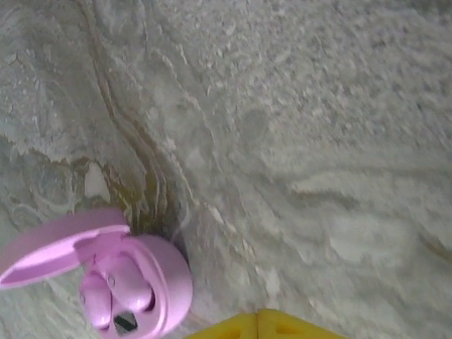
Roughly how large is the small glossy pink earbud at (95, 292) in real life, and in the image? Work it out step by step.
True span ≈ 2.1 cm
Edge pixels: (95, 273), (95, 326)
Apparent span = 326 - 273 = 53 px
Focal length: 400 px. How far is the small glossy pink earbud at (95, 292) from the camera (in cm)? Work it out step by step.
Distance from the camera = focal length × true span / apparent span = 400 × 2.1 / 53 = 15.8 cm
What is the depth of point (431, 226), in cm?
9.8
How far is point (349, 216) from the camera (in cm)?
11.1
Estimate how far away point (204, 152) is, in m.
0.143
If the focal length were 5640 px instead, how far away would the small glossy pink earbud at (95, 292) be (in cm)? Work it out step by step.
Distance from the camera = focal length × true span / apparent span = 5640 × 2.1 / 53 = 223.5 cm
